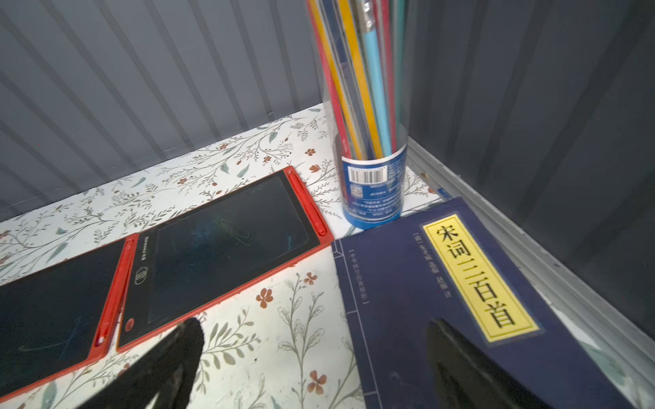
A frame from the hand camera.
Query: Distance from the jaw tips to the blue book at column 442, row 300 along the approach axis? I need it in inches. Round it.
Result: approximately 2 inches
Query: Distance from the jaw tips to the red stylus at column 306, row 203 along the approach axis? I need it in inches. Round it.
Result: approximately 7 inches
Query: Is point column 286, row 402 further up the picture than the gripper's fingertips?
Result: no
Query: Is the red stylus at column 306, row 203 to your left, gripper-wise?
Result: yes
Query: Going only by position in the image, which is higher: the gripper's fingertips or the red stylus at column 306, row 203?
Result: the red stylus at column 306, row 203
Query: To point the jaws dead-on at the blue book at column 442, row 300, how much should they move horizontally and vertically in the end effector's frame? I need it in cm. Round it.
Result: 9 centimetres to the right; 5 centimetres down
